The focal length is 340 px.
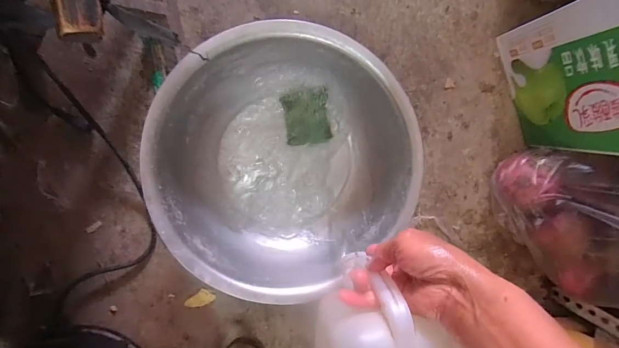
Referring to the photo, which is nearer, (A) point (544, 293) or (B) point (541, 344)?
(B) point (541, 344)

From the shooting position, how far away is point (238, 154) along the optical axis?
57.4 centimetres

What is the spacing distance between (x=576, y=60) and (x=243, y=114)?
1.584ft

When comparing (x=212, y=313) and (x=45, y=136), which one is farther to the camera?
(x=212, y=313)

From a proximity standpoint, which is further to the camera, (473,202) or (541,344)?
(473,202)

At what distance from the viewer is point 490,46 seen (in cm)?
60.9

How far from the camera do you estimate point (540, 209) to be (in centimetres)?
54.7

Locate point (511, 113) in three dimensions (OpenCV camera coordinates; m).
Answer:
(0.377, -0.112, 0.639)

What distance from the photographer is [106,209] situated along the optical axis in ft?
1.84

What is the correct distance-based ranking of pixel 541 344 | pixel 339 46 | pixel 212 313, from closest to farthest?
pixel 541 344, pixel 339 46, pixel 212 313

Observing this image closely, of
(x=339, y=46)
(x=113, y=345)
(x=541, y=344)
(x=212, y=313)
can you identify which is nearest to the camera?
(x=541, y=344)

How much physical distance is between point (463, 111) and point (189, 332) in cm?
63.0

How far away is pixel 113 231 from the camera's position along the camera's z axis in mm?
566

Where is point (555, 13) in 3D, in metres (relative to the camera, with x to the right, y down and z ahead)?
(0.336, -0.219, 0.467)

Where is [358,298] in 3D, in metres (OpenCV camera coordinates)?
(0.045, 0.114, 0.312)

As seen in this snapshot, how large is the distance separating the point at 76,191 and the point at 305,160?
0.38 m

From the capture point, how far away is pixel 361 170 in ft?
1.94

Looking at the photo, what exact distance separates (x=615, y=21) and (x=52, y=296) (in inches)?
34.34

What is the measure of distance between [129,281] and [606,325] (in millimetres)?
800

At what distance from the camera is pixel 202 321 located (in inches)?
23.82

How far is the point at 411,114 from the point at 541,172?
0.817 feet

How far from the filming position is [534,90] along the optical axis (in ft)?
1.84

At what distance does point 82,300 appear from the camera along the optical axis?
56.5cm
